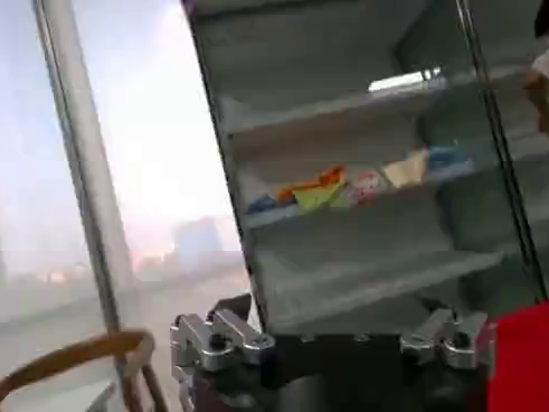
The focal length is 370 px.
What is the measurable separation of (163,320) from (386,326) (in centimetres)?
103.5

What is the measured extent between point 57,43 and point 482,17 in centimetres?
191.6

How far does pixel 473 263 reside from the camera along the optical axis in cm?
130.4

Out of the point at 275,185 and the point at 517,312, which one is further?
the point at 275,185

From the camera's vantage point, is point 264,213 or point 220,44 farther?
point 220,44

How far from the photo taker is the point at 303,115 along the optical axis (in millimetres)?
1286

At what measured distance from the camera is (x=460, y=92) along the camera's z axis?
1352mm

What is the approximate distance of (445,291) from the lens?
1.606 meters

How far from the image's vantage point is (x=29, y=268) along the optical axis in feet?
5.868

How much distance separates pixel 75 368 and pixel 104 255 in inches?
20.11

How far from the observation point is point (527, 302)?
49.87 inches

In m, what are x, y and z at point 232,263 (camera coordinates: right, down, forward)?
(-0.200, 0.278, 1.799)

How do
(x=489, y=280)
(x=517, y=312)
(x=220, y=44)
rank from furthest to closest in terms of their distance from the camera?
1. (x=220, y=44)
2. (x=489, y=280)
3. (x=517, y=312)

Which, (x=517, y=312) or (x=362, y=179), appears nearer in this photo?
(x=517, y=312)

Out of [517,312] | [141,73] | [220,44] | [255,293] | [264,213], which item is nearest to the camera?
[517,312]

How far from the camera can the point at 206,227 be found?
5.959ft

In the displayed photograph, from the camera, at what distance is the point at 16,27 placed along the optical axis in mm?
1867

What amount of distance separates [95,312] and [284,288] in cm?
90.9

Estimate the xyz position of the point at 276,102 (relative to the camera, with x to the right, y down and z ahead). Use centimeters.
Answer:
(1.4, -47.0, 169.1)

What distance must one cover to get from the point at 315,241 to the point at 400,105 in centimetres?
66.8

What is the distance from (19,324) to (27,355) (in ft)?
0.483

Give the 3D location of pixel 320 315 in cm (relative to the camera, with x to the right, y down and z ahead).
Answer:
(15.9, 37.3, 124.9)

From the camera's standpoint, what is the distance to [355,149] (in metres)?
1.683
